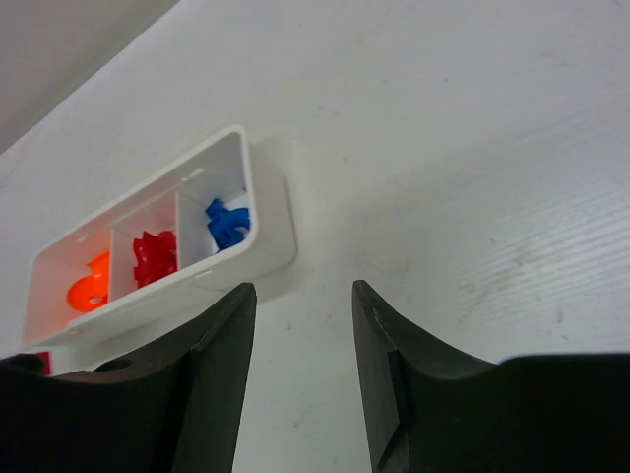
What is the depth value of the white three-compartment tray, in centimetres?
roughly 30.4 cm
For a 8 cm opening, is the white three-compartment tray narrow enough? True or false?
false
